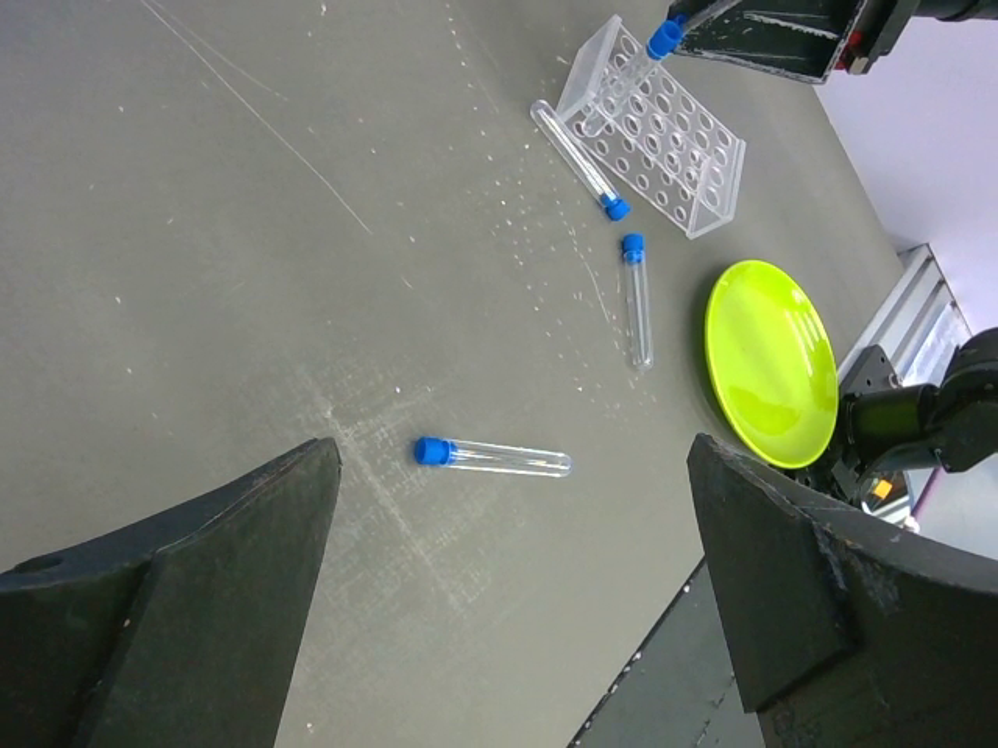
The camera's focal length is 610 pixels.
If you push the plate located at (771, 359) toward the centre of the photo, on which side of it are you, left or right?
A) right
B) left
Answer: A)
To put the plate located at (771, 359) at the image centre by sliding the object itself, should it move left or right?
A) right
B) left
Answer: B)
